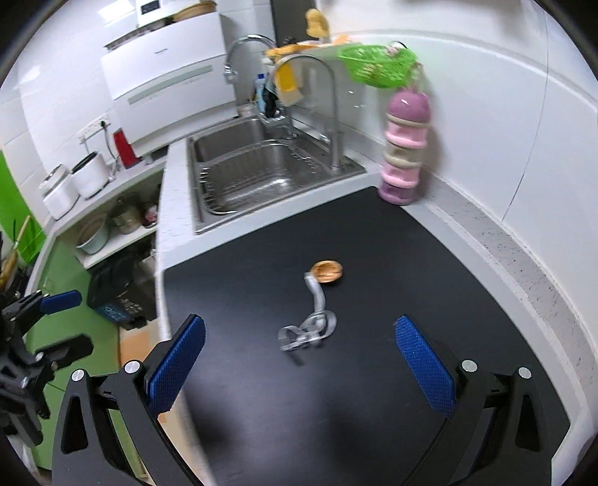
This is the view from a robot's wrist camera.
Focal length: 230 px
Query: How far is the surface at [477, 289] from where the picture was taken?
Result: 10.7 inches
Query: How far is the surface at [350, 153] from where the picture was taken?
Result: 22.4 inches
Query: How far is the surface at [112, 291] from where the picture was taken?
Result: 36.7 inches
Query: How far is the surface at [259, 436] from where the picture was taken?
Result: 7.5 inches
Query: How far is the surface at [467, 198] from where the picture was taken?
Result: 12.6 inches
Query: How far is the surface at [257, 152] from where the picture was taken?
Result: 27.0 inches
